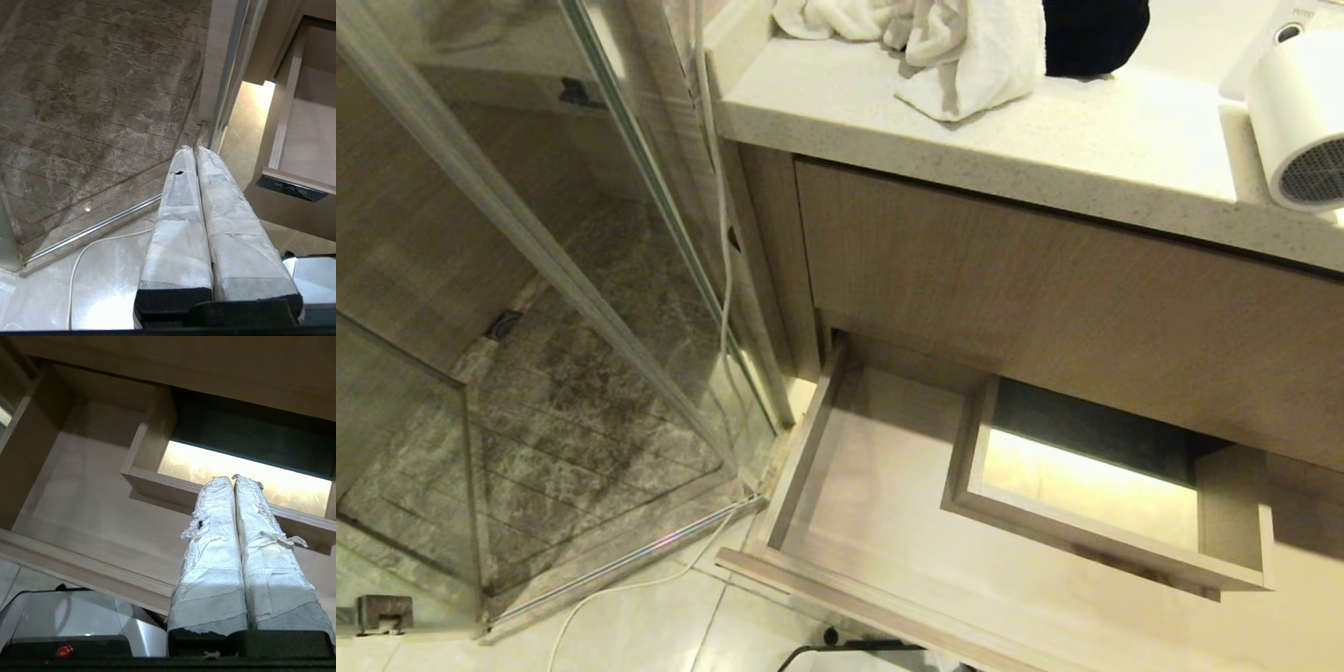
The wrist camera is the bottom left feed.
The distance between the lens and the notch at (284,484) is 575 millimeters.
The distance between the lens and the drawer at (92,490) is 643 millimeters.
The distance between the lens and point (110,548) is 600 millimeters.
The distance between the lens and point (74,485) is 656 millimeters.
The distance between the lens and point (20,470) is 636 millimeters.
